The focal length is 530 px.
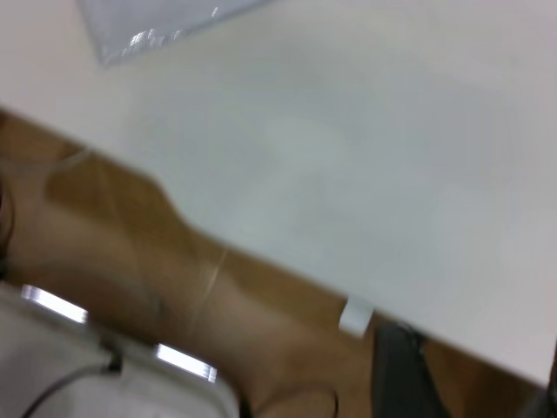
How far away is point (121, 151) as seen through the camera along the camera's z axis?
44.3 centimetres

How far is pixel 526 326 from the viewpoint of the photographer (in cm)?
42.8

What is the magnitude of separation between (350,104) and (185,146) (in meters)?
0.144

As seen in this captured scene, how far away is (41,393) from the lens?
1.681 feet

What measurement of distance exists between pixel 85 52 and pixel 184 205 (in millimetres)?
157

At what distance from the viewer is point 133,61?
17.89 inches

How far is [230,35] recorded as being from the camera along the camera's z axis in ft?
1.507

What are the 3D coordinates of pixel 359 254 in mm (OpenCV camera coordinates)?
(71, 34, 434)

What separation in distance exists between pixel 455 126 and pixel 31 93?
1.176 feet

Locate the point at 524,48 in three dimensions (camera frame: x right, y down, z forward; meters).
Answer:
(0.216, -0.143, 0.462)

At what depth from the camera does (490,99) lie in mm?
455

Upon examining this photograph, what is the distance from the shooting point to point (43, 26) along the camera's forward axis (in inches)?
18.00

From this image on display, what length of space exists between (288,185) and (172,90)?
0.128 m

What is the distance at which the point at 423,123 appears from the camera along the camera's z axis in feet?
1.480

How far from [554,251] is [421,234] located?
0.358 feet

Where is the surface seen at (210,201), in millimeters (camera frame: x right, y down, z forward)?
(-53, -10, 438)

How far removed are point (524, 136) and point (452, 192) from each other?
3.10 inches

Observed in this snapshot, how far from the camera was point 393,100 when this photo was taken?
454 mm
